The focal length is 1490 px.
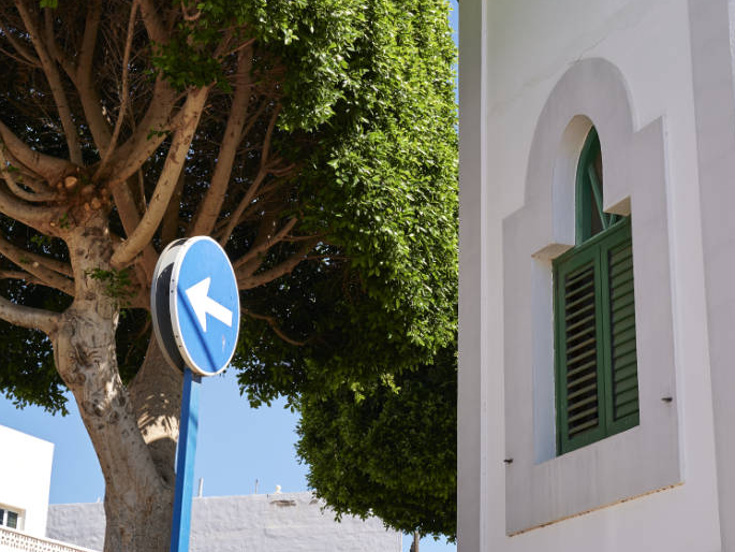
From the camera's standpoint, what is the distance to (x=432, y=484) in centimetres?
1975

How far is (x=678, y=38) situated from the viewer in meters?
8.41

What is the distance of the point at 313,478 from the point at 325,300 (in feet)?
24.8

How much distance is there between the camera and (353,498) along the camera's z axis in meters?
21.0

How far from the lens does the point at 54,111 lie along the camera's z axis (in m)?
13.1

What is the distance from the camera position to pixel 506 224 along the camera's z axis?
33.5 ft

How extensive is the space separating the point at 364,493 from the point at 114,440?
979 cm

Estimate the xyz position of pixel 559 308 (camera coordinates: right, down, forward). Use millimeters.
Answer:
(1253, 216, 9700)

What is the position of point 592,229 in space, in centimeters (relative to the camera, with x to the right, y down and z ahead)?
(146, -30, 957)

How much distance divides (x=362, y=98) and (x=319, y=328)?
3791 millimetres

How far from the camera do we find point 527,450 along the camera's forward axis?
31.5 ft

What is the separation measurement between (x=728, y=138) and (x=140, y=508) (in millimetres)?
5581

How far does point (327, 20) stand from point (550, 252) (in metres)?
2.18

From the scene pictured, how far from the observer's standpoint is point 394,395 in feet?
65.0

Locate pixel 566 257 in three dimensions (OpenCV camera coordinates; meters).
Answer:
(1.30, -0.12, 9.73)

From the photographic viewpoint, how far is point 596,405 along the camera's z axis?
30.1 feet

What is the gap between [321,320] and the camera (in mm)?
14429

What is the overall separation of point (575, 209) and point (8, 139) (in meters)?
4.22
